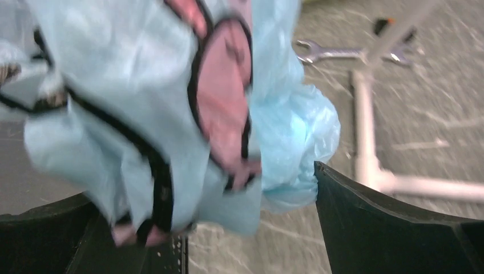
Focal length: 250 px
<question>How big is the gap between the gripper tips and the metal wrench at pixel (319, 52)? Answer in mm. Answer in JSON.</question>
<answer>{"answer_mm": 367}</answer>
